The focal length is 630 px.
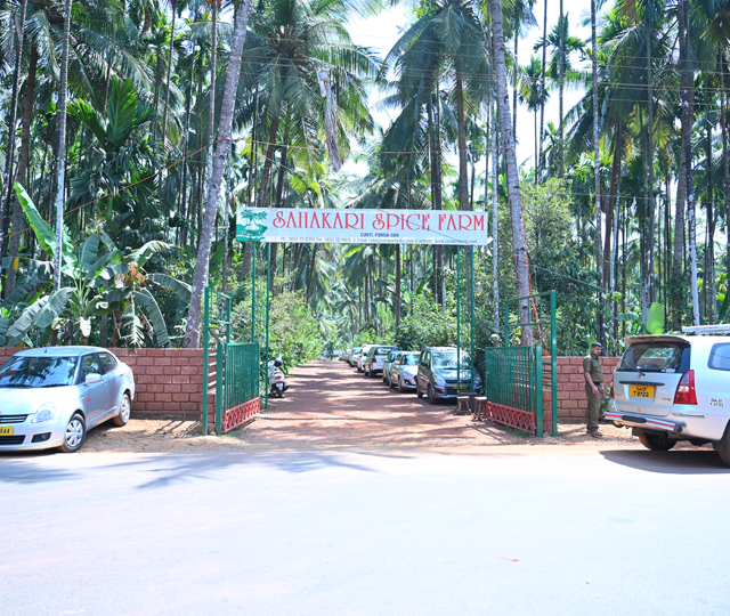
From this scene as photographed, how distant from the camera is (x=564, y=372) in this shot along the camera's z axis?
13281 mm

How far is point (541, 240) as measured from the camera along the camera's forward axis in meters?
19.2

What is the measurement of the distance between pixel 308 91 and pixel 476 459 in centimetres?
1694

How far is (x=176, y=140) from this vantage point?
1145 inches

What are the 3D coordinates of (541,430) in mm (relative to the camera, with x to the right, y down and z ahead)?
(3285, 2286, 11797)

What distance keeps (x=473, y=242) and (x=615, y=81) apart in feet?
47.5

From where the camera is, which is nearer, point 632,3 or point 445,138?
point 632,3

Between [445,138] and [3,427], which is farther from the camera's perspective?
[445,138]

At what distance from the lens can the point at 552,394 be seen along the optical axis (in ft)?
39.0

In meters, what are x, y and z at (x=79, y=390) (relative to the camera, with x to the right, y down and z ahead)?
(-4.67, 1.35, 10.34)

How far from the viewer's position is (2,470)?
817 cm

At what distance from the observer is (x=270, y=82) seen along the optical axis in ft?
73.7

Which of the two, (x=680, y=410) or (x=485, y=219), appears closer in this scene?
(x=680, y=410)

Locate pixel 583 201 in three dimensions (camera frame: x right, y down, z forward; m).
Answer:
(14.10, -6.88, 40.84)

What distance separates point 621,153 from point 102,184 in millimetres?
21947

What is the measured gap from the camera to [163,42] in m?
27.8

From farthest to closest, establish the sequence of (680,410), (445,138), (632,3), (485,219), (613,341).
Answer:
(445,138) > (613,341) > (632,3) > (485,219) > (680,410)

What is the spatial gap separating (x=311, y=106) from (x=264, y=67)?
7.30 feet

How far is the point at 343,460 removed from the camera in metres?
9.19

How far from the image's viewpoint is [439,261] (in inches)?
1436

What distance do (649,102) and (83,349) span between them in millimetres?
20890

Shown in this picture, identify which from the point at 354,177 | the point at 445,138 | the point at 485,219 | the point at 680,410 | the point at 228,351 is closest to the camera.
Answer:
the point at 680,410

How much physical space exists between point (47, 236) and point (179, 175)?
15.6 meters
